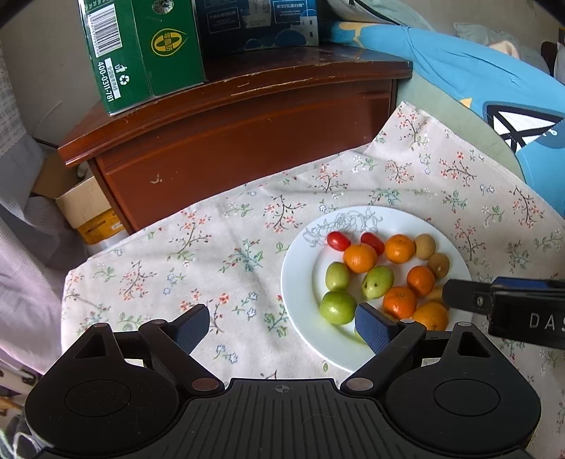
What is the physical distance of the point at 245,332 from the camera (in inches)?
9.33

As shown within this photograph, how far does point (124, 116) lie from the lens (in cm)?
21.3

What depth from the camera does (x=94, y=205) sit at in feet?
1.252

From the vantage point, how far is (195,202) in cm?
34.8

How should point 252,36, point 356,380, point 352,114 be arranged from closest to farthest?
point 356,380 < point 352,114 < point 252,36

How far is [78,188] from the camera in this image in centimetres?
35.2

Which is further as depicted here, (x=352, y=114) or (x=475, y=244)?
(x=352, y=114)

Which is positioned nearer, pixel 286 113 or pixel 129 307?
pixel 129 307

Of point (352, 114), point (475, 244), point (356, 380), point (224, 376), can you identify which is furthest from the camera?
point (352, 114)

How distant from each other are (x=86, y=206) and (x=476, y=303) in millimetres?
535

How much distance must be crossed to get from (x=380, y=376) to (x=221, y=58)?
510mm

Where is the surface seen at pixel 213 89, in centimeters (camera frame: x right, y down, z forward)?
(-7.4, -16.3, 23.9)

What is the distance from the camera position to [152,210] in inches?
12.72

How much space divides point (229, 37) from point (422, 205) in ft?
1.553

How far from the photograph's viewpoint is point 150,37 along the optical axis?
0.172 metres

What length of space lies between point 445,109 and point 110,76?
0.427m

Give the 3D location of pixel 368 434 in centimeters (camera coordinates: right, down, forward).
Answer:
(1.8, 4.0, 4.3)

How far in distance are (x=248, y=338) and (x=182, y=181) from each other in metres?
0.212

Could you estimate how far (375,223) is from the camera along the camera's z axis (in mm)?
303

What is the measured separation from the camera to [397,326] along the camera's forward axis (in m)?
0.099

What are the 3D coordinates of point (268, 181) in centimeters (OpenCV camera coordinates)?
(-2.2, -8.8, 36.5)

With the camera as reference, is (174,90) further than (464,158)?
No

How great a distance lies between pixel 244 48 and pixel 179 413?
571mm
